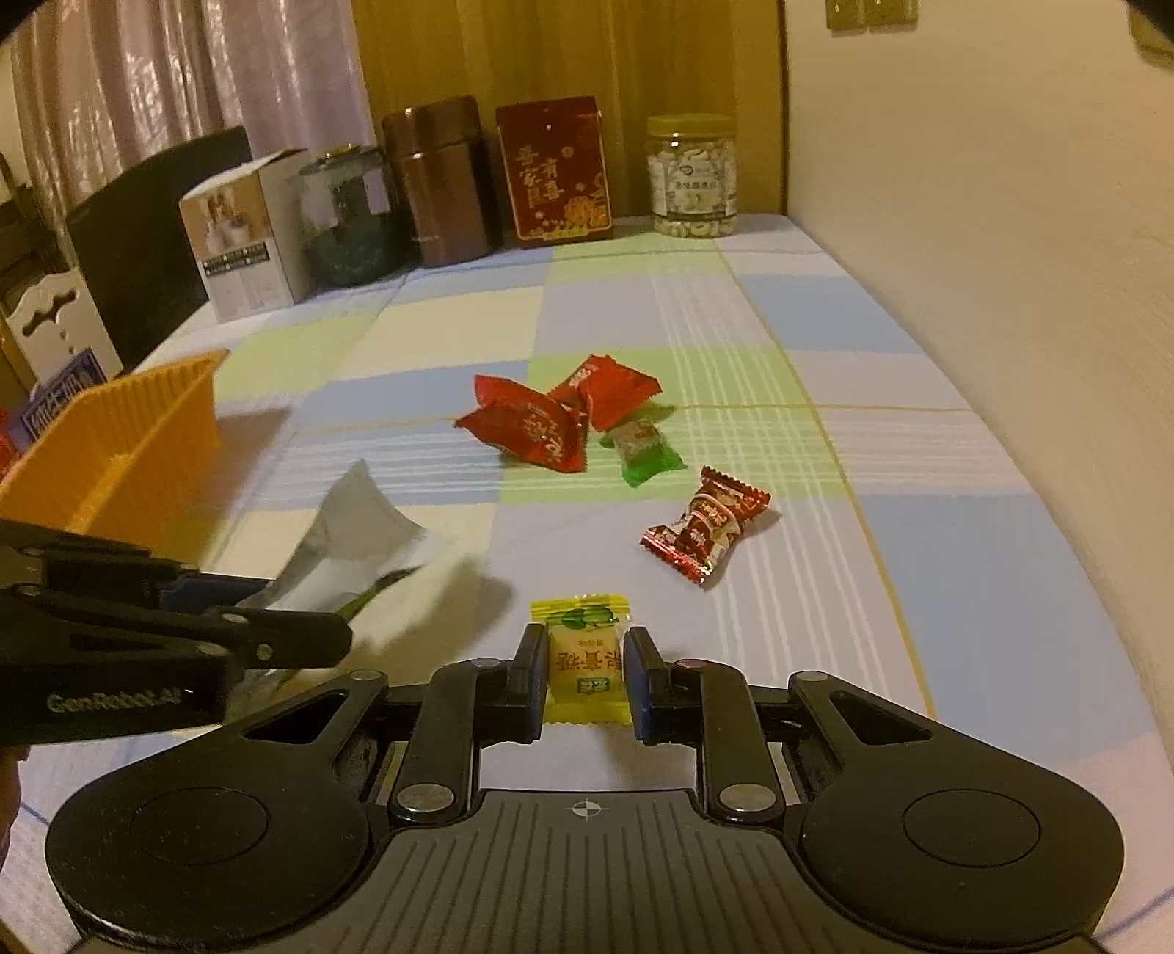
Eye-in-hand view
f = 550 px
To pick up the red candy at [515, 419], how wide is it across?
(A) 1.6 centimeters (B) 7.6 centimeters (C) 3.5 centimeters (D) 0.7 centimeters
C
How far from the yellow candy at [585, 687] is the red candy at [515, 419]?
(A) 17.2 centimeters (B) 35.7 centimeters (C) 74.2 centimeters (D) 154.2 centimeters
A
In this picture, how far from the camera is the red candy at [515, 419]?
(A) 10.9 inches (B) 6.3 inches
A
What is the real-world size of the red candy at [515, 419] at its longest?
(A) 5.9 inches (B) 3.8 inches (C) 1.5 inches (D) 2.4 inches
D
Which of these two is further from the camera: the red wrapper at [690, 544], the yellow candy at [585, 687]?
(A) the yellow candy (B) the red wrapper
B
